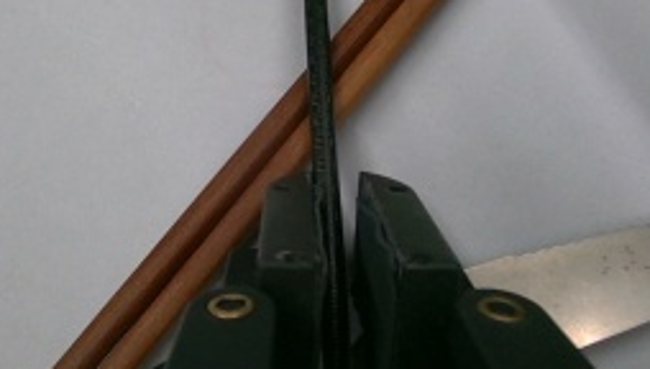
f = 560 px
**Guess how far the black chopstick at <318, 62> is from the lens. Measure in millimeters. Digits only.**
118

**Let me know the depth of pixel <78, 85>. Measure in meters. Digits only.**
0.13

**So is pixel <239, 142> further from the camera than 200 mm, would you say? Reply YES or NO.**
NO

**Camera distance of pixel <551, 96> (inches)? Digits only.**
5

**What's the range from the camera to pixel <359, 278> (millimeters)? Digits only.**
91

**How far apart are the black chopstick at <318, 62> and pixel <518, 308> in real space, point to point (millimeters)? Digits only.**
68

